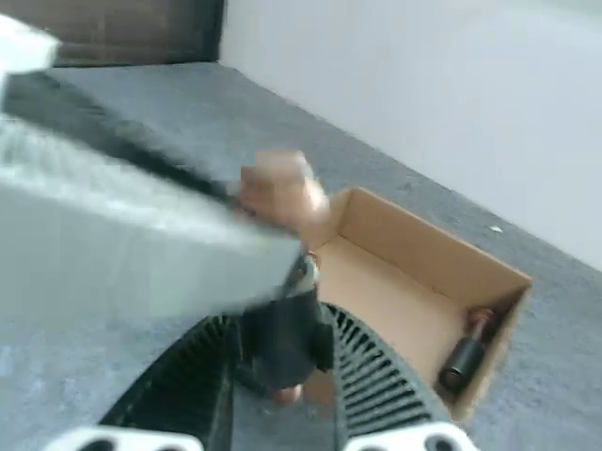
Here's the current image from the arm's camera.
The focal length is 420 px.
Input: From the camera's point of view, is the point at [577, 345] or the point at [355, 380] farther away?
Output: point at [577, 345]
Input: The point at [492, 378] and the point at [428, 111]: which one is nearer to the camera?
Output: point at [492, 378]
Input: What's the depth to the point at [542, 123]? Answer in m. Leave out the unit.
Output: 0.412
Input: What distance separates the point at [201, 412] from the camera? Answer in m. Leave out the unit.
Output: 0.080
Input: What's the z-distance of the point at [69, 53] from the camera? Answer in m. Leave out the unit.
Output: 0.587
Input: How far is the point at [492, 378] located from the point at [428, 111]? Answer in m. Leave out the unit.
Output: 0.308
